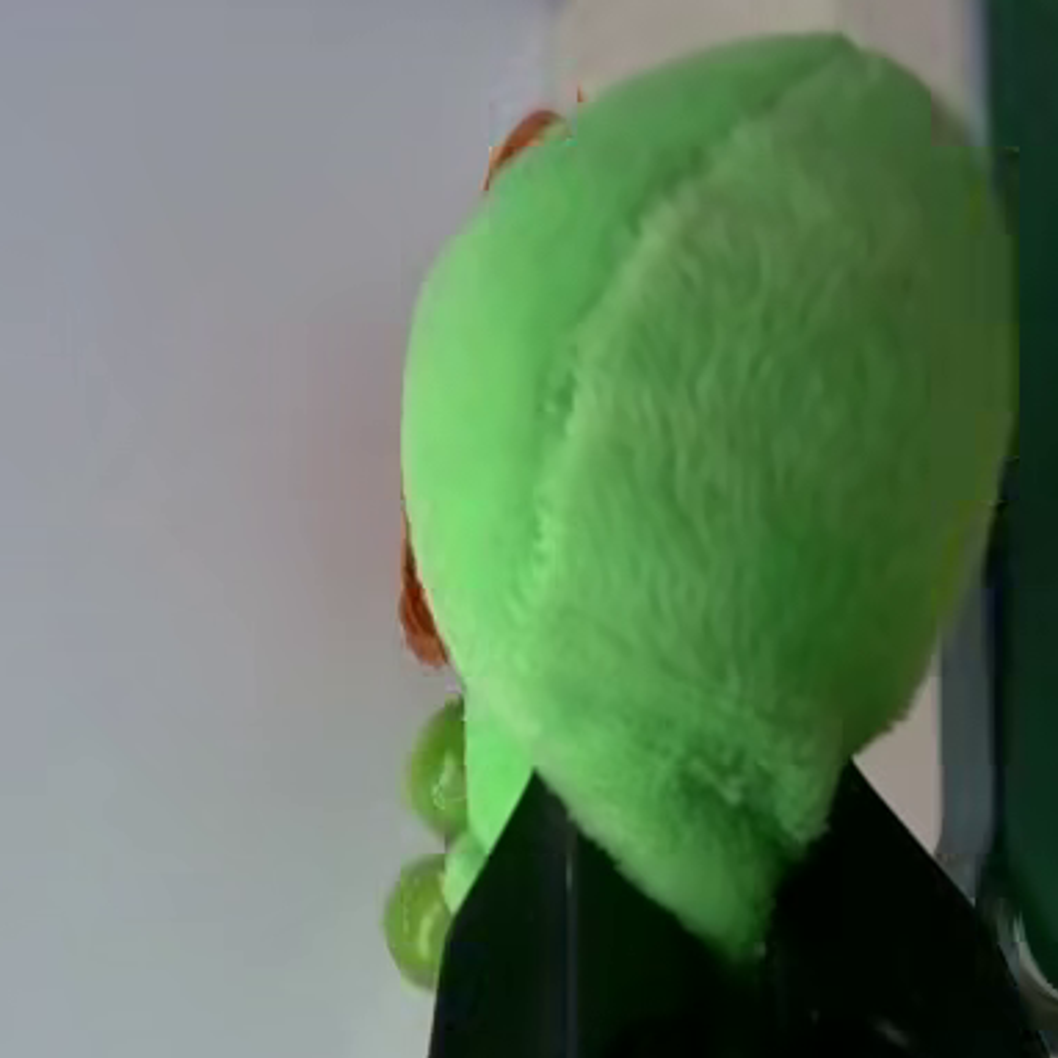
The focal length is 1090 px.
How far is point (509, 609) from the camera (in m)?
0.060
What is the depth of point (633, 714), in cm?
6.0
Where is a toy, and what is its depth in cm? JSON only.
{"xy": [708, 368], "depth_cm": 5.8}
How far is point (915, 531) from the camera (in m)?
0.061
